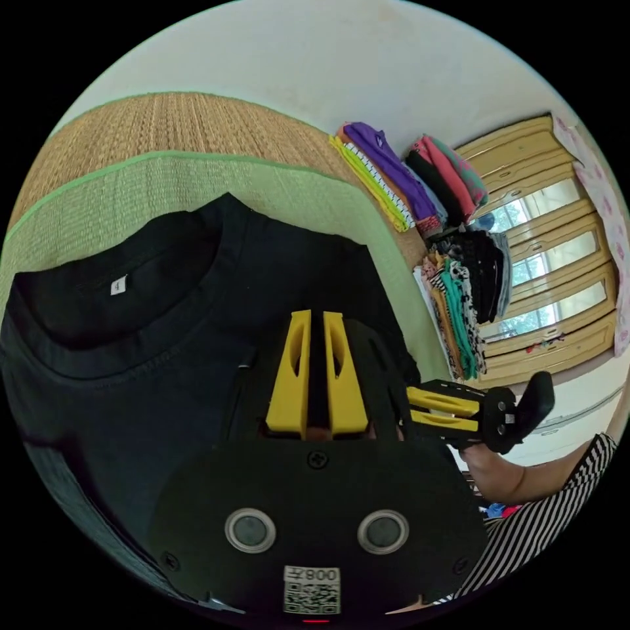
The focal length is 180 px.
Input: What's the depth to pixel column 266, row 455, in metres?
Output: 0.048 metres
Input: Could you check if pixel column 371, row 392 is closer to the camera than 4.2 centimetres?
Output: No
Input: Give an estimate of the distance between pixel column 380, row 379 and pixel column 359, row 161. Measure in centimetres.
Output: 64.0 centimetres
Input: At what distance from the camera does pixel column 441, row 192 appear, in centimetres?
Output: 61.1 centimetres
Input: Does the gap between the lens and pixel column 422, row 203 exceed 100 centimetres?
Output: No
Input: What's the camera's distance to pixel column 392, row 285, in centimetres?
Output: 35.9 centimetres
